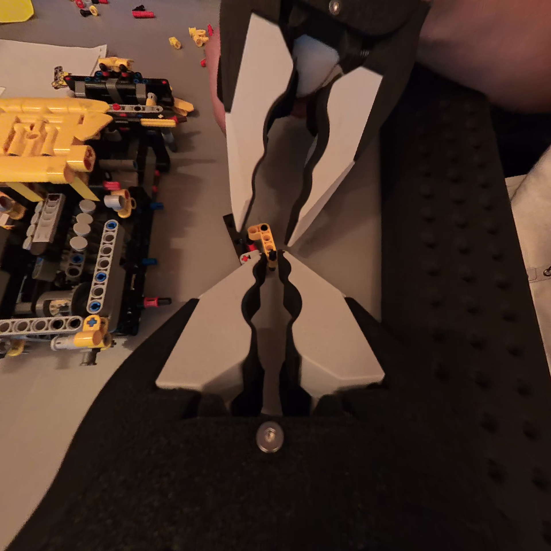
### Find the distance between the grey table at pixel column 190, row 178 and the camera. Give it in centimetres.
~20.0 cm

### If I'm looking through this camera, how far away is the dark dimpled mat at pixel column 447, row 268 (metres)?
~0.158 m

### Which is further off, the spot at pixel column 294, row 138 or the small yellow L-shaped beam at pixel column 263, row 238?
the spot at pixel column 294, row 138

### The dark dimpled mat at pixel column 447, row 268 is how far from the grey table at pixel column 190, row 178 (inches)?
~8.3 in

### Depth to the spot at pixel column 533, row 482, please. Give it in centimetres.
~11.7 cm

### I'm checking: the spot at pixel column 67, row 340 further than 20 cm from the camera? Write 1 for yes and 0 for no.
0

